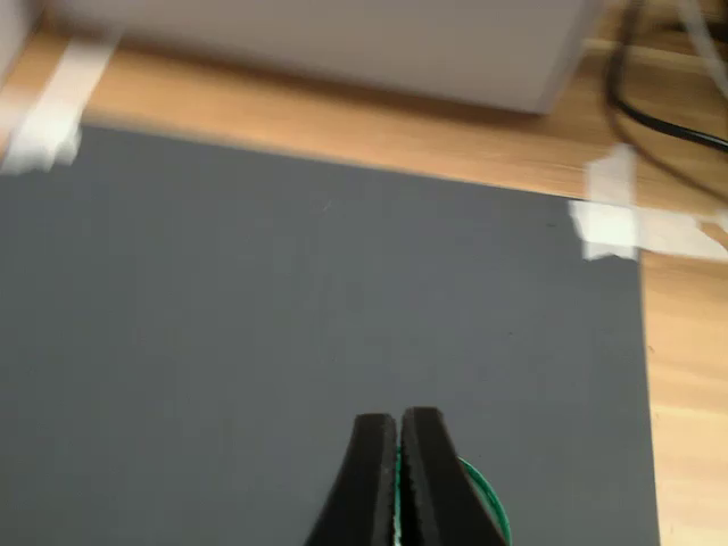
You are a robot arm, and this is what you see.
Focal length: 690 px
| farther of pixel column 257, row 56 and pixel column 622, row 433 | pixel column 257, row 56 |
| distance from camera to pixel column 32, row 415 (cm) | 36 |
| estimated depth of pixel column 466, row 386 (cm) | 38 |
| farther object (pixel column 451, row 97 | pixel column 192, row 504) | pixel column 451, row 97 |
